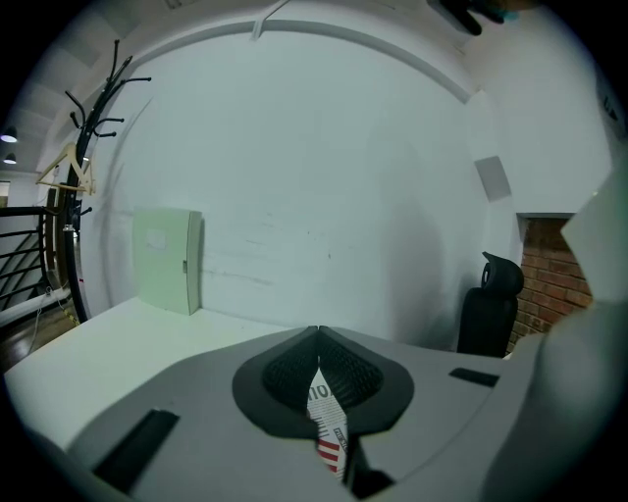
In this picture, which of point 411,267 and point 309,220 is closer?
point 309,220

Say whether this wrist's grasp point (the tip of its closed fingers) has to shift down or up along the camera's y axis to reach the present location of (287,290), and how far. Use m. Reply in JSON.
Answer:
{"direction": "down", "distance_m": 0.066}

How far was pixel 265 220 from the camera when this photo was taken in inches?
16.37

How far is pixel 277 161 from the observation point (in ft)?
1.30

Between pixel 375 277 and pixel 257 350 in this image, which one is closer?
pixel 257 350

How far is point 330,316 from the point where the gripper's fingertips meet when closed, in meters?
0.40

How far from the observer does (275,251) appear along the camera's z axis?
0.43 m

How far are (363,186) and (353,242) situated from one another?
7.13 inches

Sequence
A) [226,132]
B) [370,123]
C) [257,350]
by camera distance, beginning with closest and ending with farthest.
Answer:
1. [257,350]
2. [226,132]
3. [370,123]

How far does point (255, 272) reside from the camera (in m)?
0.43

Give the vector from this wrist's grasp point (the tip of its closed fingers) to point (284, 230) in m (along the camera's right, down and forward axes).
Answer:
(-0.105, -0.116, 0.316)

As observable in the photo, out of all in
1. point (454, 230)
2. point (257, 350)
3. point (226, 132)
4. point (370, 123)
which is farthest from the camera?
point (454, 230)

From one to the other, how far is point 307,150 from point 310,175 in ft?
0.28

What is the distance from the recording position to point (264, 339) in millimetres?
83

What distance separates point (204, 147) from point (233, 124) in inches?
4.82

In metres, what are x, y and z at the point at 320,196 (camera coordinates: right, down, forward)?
(0.009, -0.166, 0.425)

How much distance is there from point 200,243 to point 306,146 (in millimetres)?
450

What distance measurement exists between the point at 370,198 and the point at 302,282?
1.118 feet

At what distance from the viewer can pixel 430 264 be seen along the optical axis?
499 millimetres

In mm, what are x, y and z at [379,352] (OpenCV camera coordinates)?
(34, 54, 68)

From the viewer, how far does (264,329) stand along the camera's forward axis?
40.8cm

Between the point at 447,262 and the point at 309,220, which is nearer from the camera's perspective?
the point at 309,220

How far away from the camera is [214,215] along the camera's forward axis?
15.57 inches

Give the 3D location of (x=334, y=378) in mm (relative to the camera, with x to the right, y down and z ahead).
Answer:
(11, 86, 83)

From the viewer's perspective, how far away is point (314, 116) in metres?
0.39

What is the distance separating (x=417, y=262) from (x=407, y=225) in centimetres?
14.2

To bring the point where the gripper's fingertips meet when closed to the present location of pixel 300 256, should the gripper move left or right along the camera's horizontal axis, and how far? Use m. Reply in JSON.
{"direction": "left", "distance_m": 0.057}
